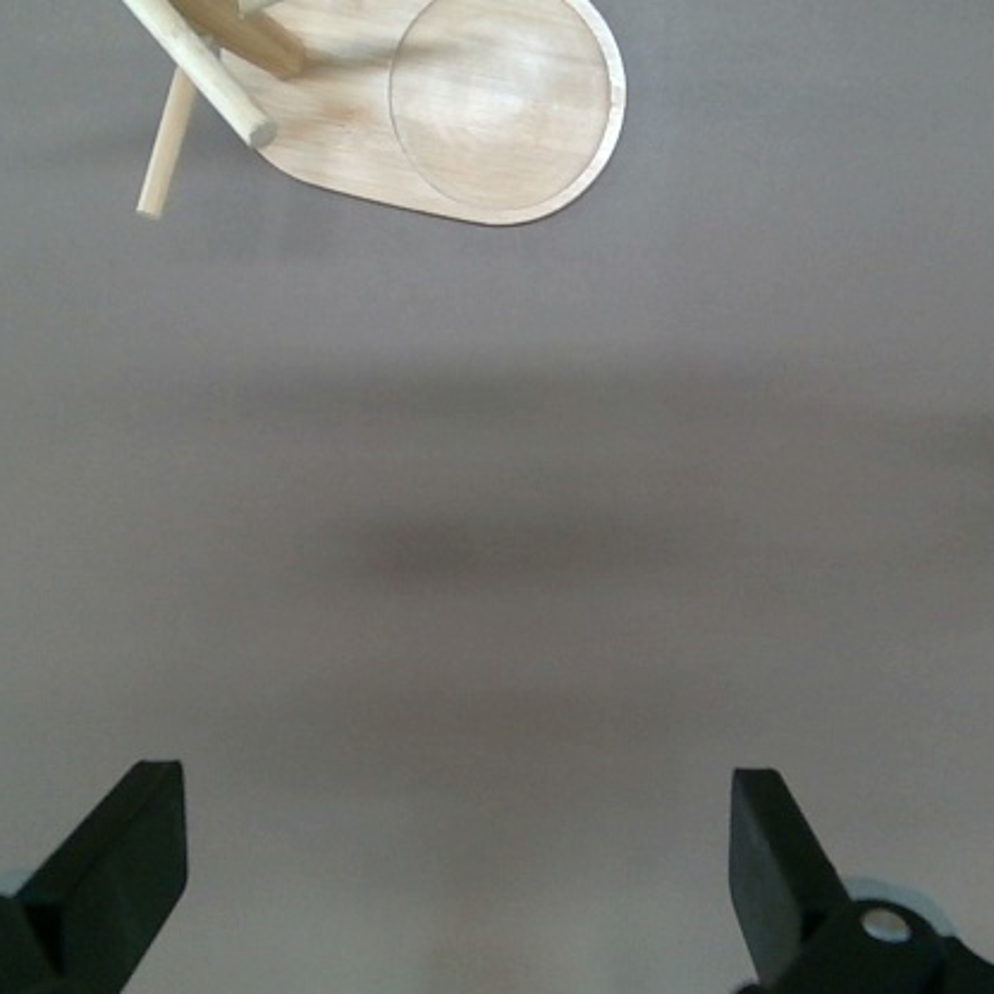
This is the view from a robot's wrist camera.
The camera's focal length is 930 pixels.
To line up with the gripper, the light wooden board located at 457,91 should be shifted sideways, as seen in the image, to the right.
best vertical move in the frame to get closer to the light wooden board located at 457,91: up
